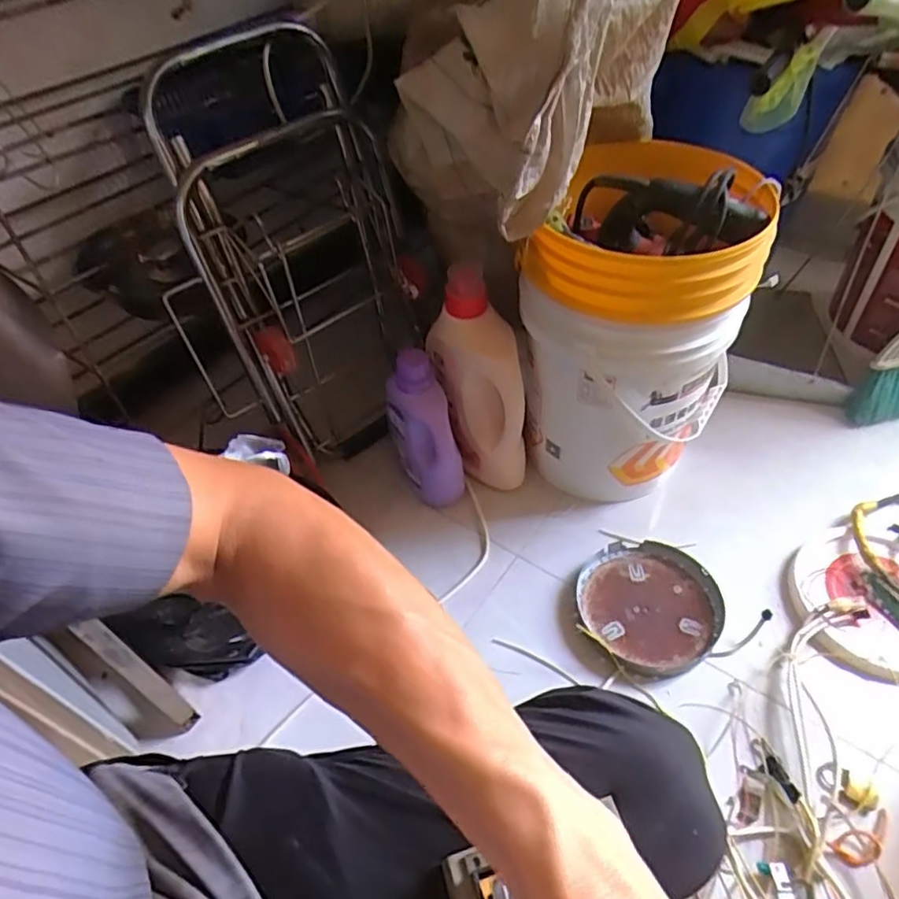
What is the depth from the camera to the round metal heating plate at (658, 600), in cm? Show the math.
Edges: (576, 609), (725, 610)
Physical size parallel to the image plane ≈ 22.0 cm
Apparent size = √((725 - 576)² + (610 - 609)²) = 149 px
Focal length ≈ 620 px
Distance = focal length × physical size / apparent size = 620 × 22.0 / 149 = 91.5 cm
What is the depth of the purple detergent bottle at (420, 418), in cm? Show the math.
Edges: (402, 350), (442, 507)
Physical size parallel to the image plane ≈ 25.8 cm
Apparent size = √((442 - 402)² + (507 - 350)²) = 162 px
Distance = focal length × physical size / apparent size = 620 × 25.8 / 162 = 98.7 cm
